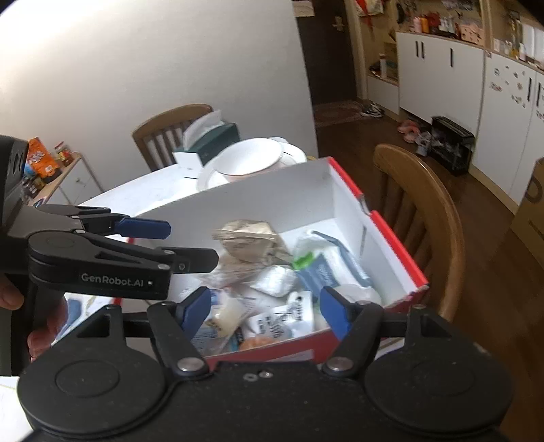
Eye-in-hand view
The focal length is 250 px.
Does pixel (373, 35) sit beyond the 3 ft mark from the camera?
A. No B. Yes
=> B. Yes
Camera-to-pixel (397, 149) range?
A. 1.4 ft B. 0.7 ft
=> A. 1.4 ft
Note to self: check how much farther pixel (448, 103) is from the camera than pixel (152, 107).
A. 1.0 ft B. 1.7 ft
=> A. 1.0 ft
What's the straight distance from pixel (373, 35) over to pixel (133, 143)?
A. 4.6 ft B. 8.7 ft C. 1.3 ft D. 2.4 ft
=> B. 8.7 ft
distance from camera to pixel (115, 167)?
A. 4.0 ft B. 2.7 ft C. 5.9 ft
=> A. 4.0 ft
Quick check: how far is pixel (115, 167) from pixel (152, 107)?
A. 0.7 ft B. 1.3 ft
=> B. 1.3 ft
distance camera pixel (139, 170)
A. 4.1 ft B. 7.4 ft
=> A. 4.1 ft
